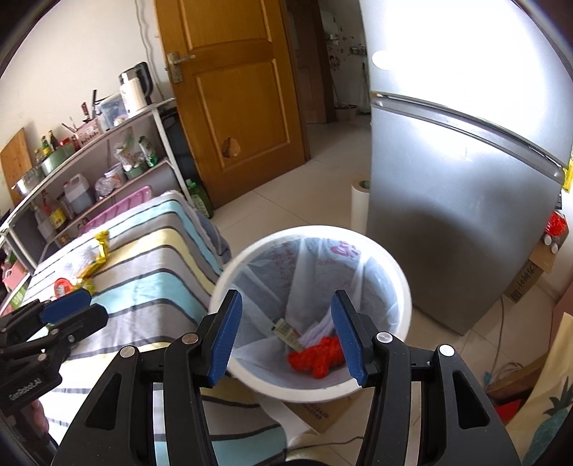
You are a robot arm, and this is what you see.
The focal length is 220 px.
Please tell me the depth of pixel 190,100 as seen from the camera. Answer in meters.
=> 0.885 meters.
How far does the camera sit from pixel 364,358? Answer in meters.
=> Close to 0.069 meters.
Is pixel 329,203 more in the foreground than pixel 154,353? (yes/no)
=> no
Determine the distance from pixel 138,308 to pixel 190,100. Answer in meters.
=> They're about 1.088 meters apart.
